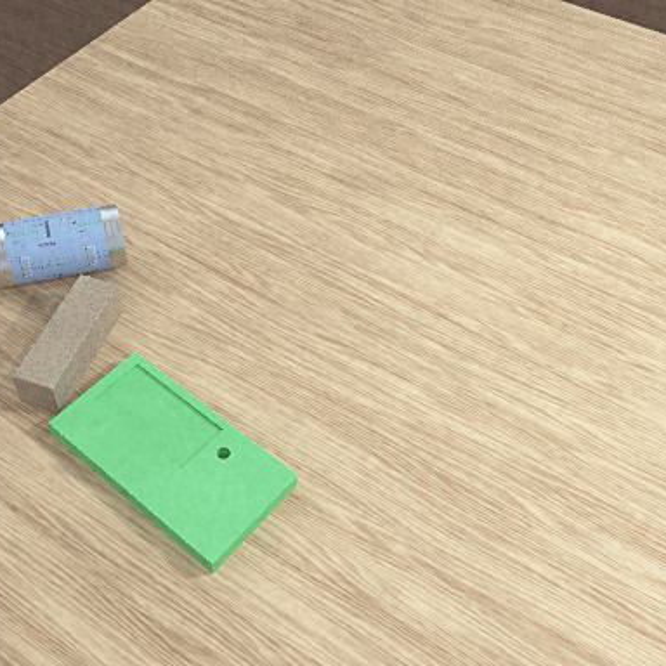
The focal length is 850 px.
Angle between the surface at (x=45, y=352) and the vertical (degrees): 90
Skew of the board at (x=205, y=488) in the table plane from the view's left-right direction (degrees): 38
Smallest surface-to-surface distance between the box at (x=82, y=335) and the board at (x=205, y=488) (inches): 0.3
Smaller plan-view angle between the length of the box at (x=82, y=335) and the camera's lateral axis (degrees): 73
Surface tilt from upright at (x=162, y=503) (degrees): 89
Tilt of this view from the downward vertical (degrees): 39
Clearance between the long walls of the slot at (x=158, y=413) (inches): 1.8
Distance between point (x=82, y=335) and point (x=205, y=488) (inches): 6.4
